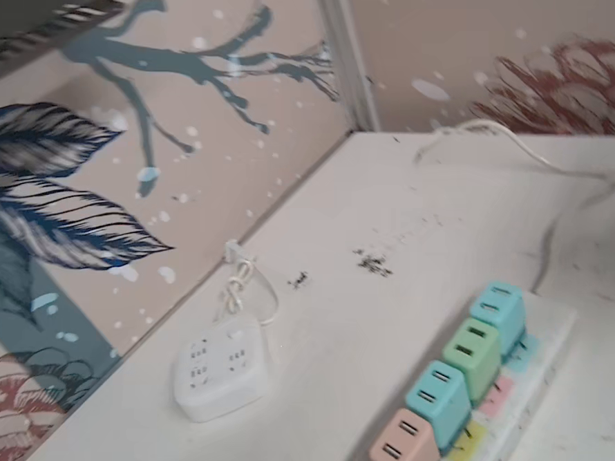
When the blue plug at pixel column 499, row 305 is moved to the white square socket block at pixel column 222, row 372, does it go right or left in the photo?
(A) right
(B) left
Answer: B
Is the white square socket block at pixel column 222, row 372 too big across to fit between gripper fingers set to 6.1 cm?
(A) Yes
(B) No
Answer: A
